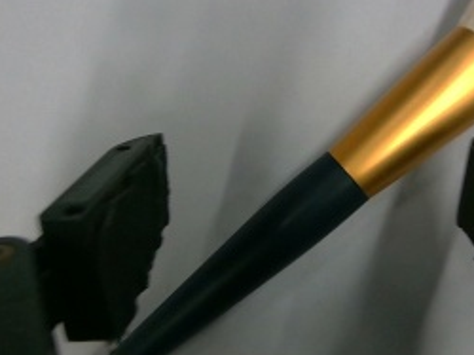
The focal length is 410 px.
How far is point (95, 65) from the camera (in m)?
0.131
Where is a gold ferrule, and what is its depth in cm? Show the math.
Location: (459, 84)
Edge pixels: (398, 83), (446, 139)
Apparent size = sqrt((446 - 398)**2 + (139 - 83)**2) = 74 px
True size ~ 1.8 cm
Distance from the camera = focal length * true size / apparent size = 410 * 1.8 / 74 = 10.0 cm
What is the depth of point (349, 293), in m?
0.118
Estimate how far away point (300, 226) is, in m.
0.106
